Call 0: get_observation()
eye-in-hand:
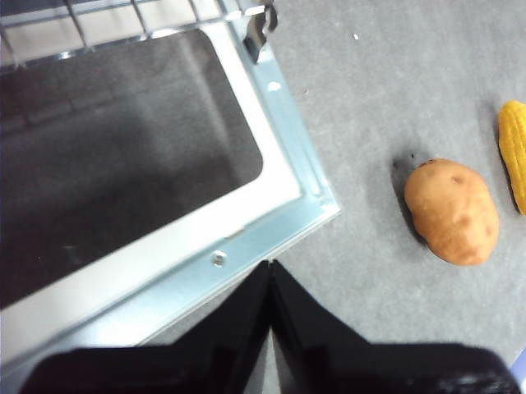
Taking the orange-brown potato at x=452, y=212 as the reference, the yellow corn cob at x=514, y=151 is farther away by 10.7 centimeters.
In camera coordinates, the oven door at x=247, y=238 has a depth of 19.9 centimeters.
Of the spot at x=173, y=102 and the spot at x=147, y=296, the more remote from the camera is the spot at x=173, y=102.
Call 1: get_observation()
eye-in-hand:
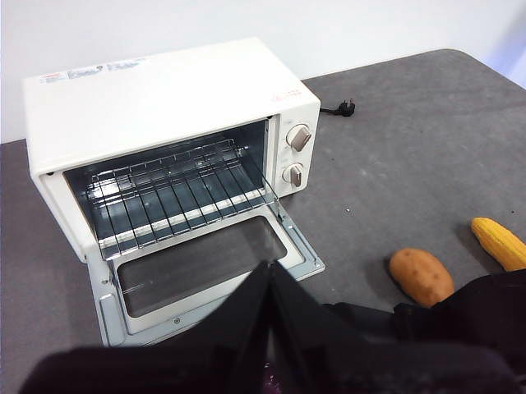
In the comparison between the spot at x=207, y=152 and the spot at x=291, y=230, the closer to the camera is the spot at x=291, y=230.
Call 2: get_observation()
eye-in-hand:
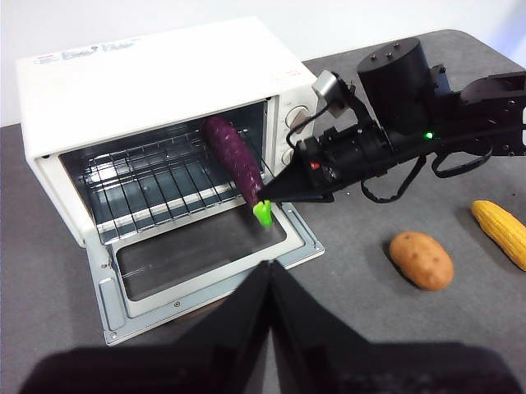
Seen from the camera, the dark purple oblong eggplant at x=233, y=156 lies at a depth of 50.8 centimeters.
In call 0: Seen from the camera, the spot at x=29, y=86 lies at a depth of 19.4 centimeters.
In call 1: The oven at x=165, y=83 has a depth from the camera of 52.1 centimeters.
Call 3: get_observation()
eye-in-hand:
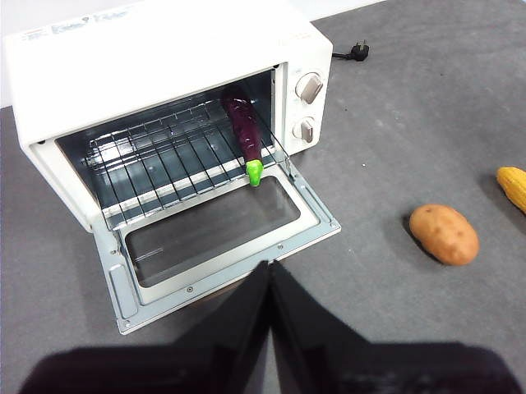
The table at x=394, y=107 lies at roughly 68.7 centimeters from the camera.
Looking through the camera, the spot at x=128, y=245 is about 52.6 centimeters away.
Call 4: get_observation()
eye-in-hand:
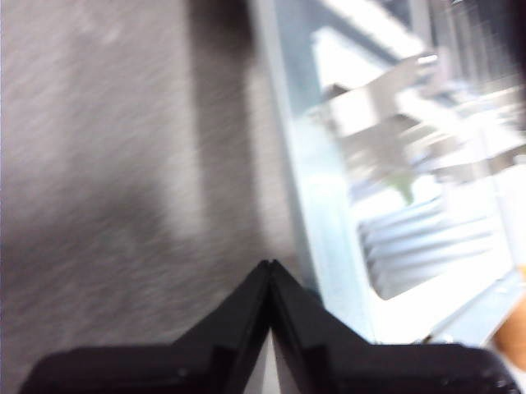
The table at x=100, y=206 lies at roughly 12.0 centimeters from the camera.
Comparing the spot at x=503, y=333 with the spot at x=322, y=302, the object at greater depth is the spot at x=503, y=333.
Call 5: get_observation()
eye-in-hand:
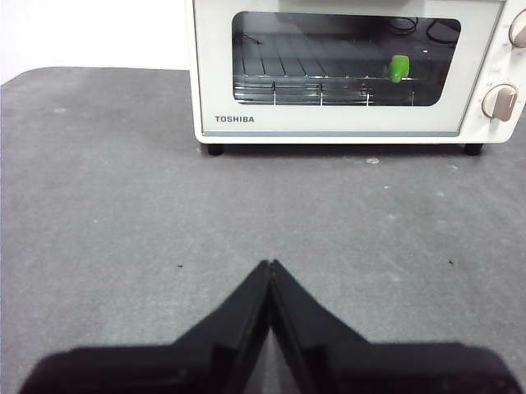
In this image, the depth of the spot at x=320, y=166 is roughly 43.0 centimeters.
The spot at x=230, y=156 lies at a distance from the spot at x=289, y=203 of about 11.1 centimeters.
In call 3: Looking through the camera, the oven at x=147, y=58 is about 43.7 centimeters away.
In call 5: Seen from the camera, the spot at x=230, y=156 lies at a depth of 43.9 centimeters.
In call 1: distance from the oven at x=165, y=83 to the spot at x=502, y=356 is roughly 48.4 centimeters
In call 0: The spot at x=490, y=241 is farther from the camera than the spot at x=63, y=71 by 9.5 centimeters.
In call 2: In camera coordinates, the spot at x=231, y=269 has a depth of 48.8 centimeters.
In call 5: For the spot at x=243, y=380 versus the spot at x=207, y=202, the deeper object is the spot at x=207, y=202.
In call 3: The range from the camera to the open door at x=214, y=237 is 53.3 centimeters.
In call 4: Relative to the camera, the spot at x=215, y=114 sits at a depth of 16.4 centimeters.
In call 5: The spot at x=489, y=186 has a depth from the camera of 40.6 centimeters.
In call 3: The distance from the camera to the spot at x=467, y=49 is 78.6 centimeters.
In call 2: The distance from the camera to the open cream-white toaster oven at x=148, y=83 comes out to 47.6 centimeters.
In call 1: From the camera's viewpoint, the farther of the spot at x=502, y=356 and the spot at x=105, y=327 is the spot at x=105, y=327.
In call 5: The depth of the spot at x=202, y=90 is 37.4 centimeters.
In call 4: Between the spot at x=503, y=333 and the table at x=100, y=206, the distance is 43.6 centimeters.
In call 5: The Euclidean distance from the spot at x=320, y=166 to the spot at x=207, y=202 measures 14.3 centimeters.
